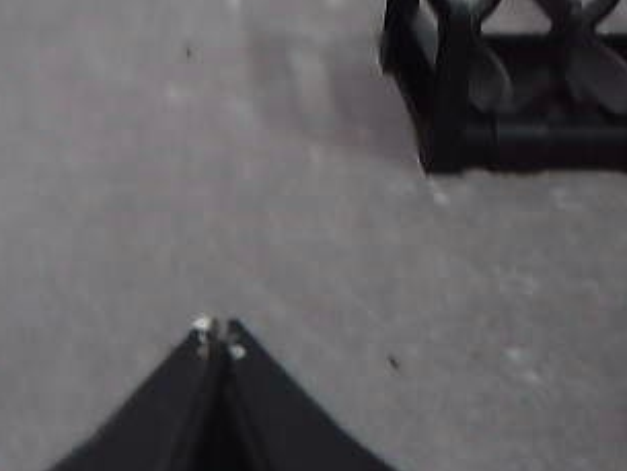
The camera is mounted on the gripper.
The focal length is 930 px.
Comparing the point at [564, 97] and the point at [29, 391], the more distant object is the point at [564, 97].
Comparing the point at [580, 297] and the point at [582, 91], the more distant object is the point at [582, 91].
Comparing the point at [5, 247] and the point at [399, 134], the more distant object is the point at [399, 134].
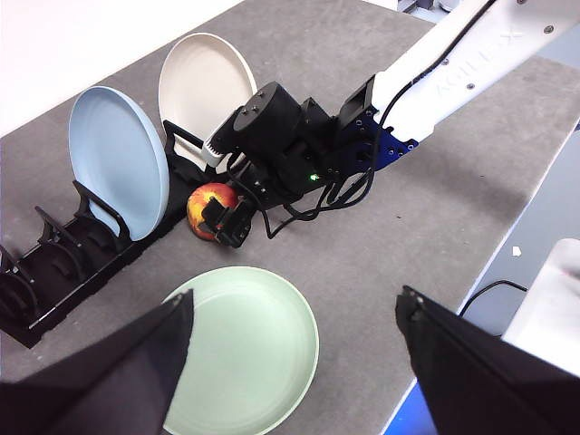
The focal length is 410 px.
Comparing the point at [72, 410] and the point at [190, 101], the more distant object is the point at [190, 101].
Comparing the point at [33, 330] and the point at [301, 55], the more distant object is the point at [301, 55].
Comparing the point at [105, 61] and the point at [477, 120], the more distant object is the point at [105, 61].
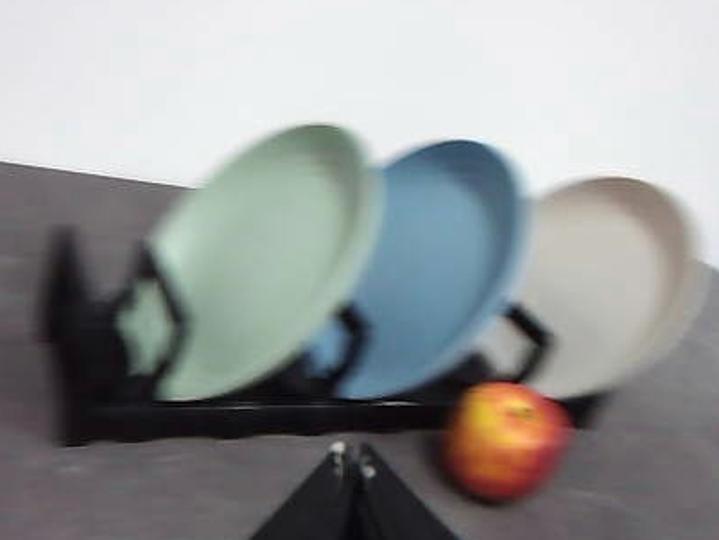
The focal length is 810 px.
Comparing the point at [386, 314] and the point at [531, 248], the more distant object is the point at [531, 248].
Comparing the point at [47, 95] and the point at [452, 313], the more distant object is the point at [47, 95].
Comparing the point at [216, 228] and the point at [63, 0], the more distant object is the point at [63, 0].
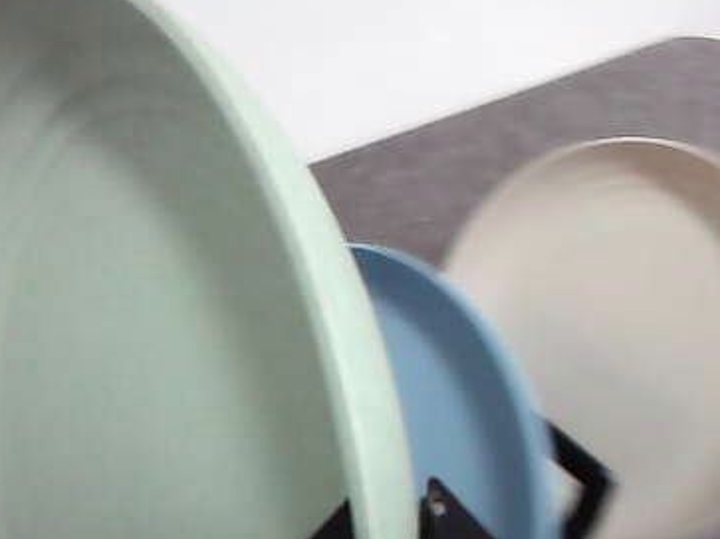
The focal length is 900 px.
Comparing the point at [697, 314] and the point at [50, 90], the more distant object is the point at [697, 314].
Comparing the point at [268, 119] and the point at [108, 343], the more distant object is the point at [108, 343].
Comparing the point at [246, 191] and the point at [707, 36], the more distant object is the point at [707, 36].
